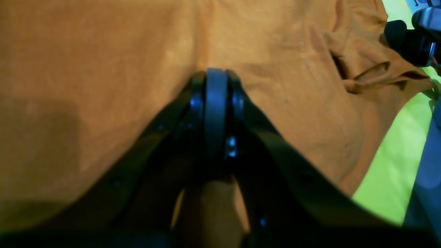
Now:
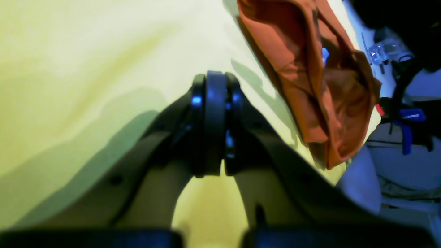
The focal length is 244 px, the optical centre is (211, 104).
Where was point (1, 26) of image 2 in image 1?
out of view
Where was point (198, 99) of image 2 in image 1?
on the gripper
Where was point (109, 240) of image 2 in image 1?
on the gripper
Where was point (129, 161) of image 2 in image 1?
on the gripper
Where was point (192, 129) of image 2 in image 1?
on the gripper
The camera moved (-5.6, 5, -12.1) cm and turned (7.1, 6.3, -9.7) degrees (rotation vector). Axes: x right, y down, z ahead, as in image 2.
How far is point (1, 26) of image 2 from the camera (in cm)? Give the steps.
Same point in image 1: out of view, so can't triangulate
Depth: about 10.4 cm
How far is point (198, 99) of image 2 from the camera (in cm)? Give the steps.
Same point in image 1: it moves with the camera, so can't triangulate
Depth: about 10.0 cm
